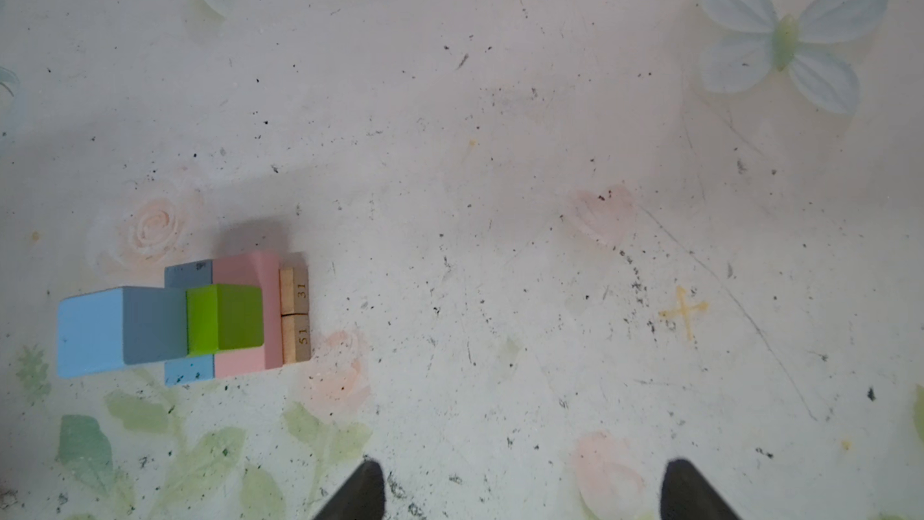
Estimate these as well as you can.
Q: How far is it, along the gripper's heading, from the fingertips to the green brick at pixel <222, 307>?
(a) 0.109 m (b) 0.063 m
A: (a)
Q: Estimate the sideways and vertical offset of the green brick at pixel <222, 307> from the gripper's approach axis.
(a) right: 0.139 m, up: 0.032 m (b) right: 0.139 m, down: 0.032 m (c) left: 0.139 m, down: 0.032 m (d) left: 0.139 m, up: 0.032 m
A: (c)
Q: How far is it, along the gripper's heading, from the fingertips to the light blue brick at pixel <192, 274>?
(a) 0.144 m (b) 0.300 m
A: (a)
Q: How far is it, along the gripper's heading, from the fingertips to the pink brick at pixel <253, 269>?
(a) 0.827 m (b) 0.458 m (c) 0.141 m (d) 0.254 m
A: (c)
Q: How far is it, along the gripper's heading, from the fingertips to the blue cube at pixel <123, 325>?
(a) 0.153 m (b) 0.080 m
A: (b)
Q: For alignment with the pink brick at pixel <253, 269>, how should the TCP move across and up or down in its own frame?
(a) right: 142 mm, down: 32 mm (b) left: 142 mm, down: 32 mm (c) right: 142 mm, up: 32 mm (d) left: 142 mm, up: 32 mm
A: (b)
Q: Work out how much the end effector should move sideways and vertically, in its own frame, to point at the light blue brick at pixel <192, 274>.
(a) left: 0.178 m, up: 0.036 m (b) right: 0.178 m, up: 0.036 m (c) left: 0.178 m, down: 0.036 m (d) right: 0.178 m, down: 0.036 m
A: (c)
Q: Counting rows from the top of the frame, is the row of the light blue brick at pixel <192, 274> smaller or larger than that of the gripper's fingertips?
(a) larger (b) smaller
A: (b)
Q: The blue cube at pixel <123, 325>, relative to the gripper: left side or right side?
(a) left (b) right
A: (a)
